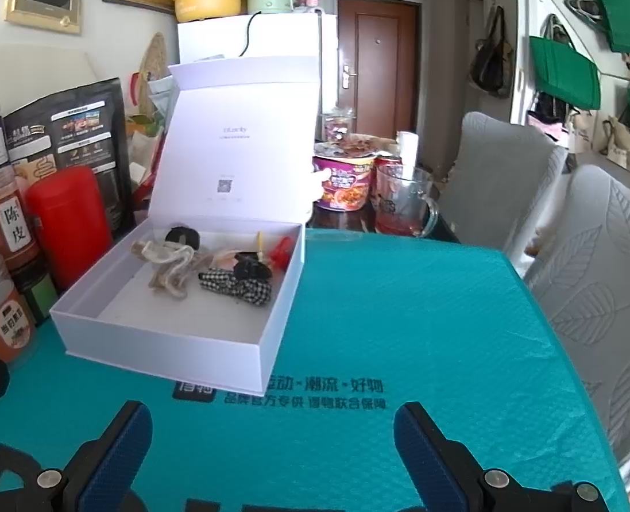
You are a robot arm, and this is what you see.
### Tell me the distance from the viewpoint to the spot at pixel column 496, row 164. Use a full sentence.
Measured from the camera, the spot at pixel column 496, row 164 is 81.3 cm away.

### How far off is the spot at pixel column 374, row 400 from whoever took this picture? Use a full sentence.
In camera coordinates, the spot at pixel column 374, row 400 has a depth of 27.3 cm.

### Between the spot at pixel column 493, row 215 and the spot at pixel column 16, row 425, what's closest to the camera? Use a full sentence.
Out of the spot at pixel column 493, row 215 and the spot at pixel column 16, row 425, closest to the camera is the spot at pixel column 16, row 425.

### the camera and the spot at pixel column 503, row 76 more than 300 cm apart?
nope

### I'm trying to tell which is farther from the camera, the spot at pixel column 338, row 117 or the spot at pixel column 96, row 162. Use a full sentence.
Between the spot at pixel column 338, row 117 and the spot at pixel column 96, row 162, the object deeper in the scene is the spot at pixel column 338, row 117.

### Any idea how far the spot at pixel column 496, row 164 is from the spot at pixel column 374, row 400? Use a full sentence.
Going straight from the spot at pixel column 496, row 164 to the spot at pixel column 374, row 400 covers 77.5 cm.

